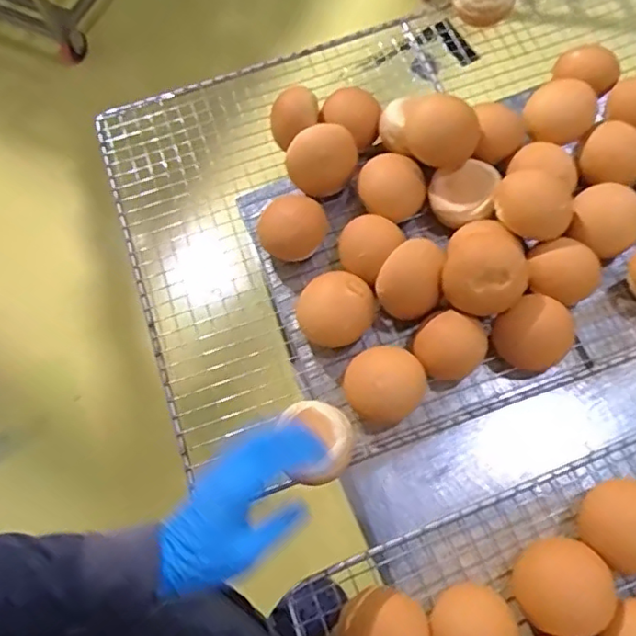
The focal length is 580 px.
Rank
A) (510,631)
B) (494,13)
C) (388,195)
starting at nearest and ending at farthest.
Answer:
1. (510,631)
2. (388,195)
3. (494,13)

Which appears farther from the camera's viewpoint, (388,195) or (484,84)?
(484,84)

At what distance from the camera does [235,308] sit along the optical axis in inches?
26.39

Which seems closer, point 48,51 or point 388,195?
point 388,195

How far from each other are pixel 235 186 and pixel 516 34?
0.423m

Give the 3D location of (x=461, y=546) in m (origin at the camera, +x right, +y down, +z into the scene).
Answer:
(0.138, 0.219, 0.560)

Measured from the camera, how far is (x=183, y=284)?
683mm

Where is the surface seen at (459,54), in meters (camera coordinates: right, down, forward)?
(0.189, -0.350, 0.776)

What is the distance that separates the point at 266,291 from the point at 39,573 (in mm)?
363

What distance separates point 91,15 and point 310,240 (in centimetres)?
149.5

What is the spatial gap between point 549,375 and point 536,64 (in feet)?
1.403

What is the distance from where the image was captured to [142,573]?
1.400 ft

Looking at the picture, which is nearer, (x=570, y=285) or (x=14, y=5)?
(x=570, y=285)

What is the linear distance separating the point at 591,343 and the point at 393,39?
480 millimetres

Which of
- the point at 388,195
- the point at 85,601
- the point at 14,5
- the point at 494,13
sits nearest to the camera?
the point at 85,601

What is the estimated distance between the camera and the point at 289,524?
46.1cm

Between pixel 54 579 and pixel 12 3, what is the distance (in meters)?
1.848

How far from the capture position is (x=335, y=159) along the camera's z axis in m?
0.688

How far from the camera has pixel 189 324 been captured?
2.179 feet

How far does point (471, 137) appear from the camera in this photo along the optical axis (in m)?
0.639

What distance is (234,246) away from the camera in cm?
69.4

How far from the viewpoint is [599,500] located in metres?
0.542

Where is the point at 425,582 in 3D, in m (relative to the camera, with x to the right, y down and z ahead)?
(0.103, 0.251, 0.556)
